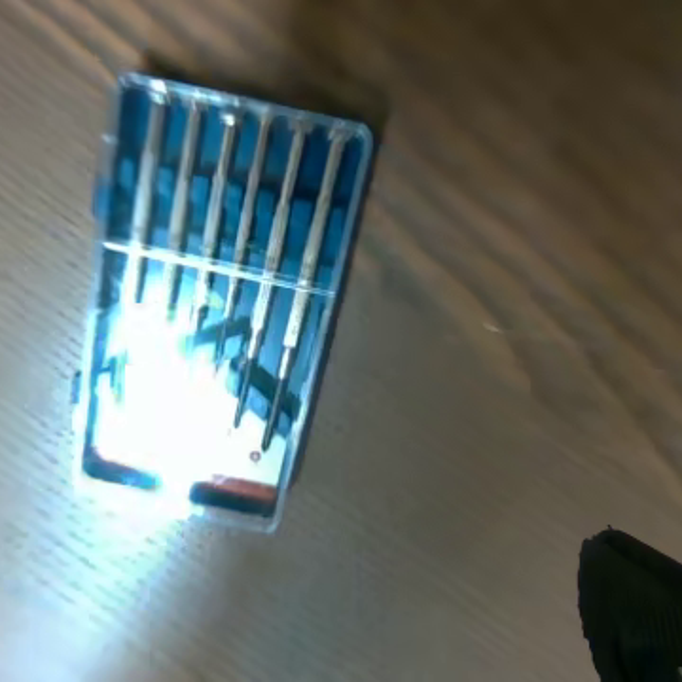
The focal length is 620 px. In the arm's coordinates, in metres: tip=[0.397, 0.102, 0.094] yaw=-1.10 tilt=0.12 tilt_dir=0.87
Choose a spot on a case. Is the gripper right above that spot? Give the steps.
Case: at (220, 302)
Spot straight below the gripper: (294, 340)
Offset right in the image ≈ -0.022 m
Offset up in the image ≈ 0.012 m
Image right, in the arm's axes = (cos(yaw), sin(yaw)) = (cos(-1.10), sin(-1.10)) = (0.454, -0.891)
Image up, in the arm's axes = (-sin(yaw), cos(yaw)) = (0.891, 0.454)
Move = offset right × image right + offset up × image up = -0.022 × (0.454, -0.891) + 0.012 × (0.891, 0.454) = (0.001, 0.025) m
Goal = tip + move = (0.397, 0.102) + (0.001, 0.025) = (0.398, 0.127) m
Distance to move = √(0.001² + 0.025²) = 0.025 m
Lined up (within 0.02 m)? 0.025 ≥ 0.02, so no
